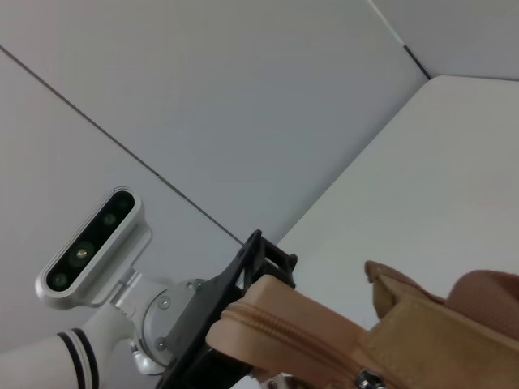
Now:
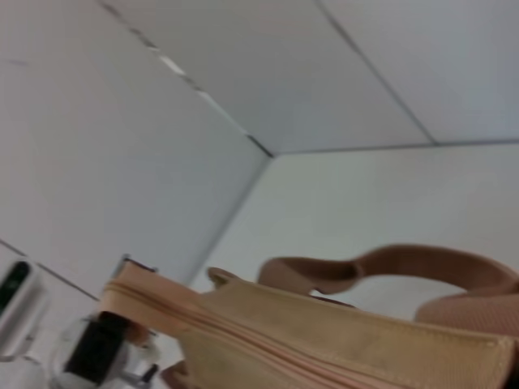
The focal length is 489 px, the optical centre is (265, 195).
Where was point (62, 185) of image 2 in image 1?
[172, 76]
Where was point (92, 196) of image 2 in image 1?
[203, 93]
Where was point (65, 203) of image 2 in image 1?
[174, 98]
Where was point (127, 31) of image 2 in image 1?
out of view
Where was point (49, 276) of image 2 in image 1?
[153, 176]
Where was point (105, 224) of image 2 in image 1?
[215, 127]
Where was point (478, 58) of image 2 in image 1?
out of view
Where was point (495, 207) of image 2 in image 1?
out of view
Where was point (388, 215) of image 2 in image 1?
out of view
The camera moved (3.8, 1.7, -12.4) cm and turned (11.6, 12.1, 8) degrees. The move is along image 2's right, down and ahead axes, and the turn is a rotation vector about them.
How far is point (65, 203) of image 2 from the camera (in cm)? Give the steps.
Same point in image 1: (174, 98)
Lens distortion: small
With the camera's turn undone = (174, 98) rotated by (-11.6, -12.1, -8) degrees = (57, 217)
Shift in y = 217 - 203 = 14 px
Pixels from centre = 217 - 195 = 22 px
Depth = (focal length * move down - pixels from centre * move ahead) / shift = (489 * 1.7 - 22 * (-12.4)) / 14 = (831.3 - (-272.8)) / 14 = 1104.1 / 14 = 78.9 cm
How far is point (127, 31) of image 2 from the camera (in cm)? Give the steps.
Same point in image 1: out of view, so can't triangulate
Estimated depth ≈ 80.6 cm
